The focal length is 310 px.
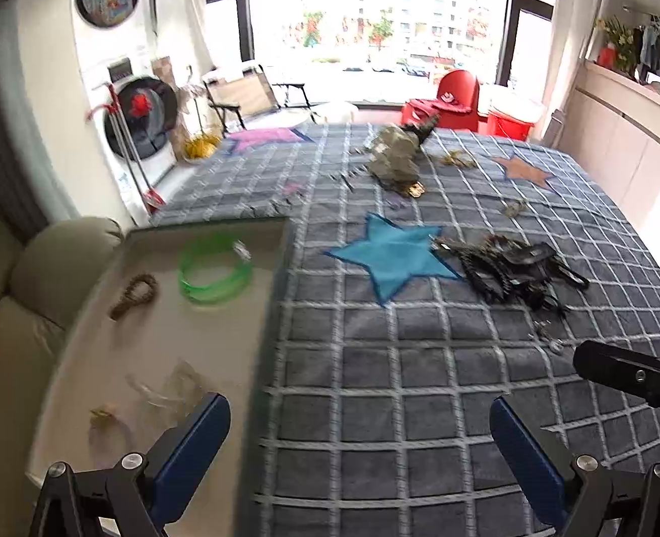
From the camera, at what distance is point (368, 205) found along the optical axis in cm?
36.6

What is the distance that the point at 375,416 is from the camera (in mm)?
192

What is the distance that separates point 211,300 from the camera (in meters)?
0.269

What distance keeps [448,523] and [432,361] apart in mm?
121

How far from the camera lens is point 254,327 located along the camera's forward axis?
24.8 centimetres

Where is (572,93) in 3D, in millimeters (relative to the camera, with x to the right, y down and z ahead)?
(1561, -1269, 1373)

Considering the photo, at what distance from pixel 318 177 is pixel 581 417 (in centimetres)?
41.4

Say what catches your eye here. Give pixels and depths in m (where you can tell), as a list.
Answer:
- beige tray [118,345]: 0.239 m
- grey checked cloth [405,390]: 0.203 m
- green bangle [215,274]
- blue star [395,259]: 0.297 m
- brown bead bracelet [136,292]

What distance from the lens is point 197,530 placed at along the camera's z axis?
136 mm

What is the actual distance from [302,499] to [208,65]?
2.238 m

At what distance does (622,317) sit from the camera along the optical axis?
0.225 metres

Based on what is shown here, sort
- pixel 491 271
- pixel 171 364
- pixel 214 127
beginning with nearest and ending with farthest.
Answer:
pixel 171 364 < pixel 491 271 < pixel 214 127

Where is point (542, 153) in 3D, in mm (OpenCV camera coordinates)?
(444, -264, 522)

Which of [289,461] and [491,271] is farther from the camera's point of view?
[491,271]

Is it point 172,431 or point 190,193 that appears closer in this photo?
point 172,431

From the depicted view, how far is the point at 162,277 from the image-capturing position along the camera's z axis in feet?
0.972

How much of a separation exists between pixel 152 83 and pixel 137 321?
173.3cm

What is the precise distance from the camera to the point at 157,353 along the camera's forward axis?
0.763ft
